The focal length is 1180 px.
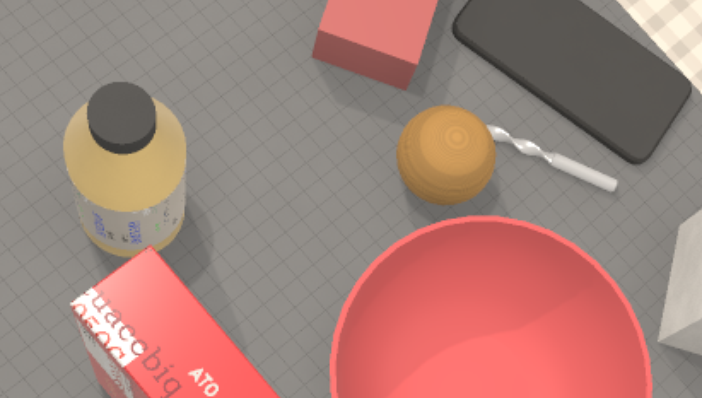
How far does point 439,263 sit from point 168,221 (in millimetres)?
148

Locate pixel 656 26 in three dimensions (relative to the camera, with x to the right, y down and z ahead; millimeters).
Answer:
(385, -218, 1480)

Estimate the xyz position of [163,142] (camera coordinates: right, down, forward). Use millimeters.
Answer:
(-88, -26, 562)

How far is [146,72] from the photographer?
693 millimetres

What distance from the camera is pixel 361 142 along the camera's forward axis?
698 mm

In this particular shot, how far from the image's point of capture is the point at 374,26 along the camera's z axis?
2.241ft

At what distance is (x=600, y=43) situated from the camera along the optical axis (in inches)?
28.89

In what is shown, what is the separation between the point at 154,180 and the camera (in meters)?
0.566

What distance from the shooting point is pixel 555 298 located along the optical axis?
25.82 inches

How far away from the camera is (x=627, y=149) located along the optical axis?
0.713m

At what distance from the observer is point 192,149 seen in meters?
0.682

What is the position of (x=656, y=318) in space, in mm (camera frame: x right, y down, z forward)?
(182, 71, 689)

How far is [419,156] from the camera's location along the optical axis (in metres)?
0.649
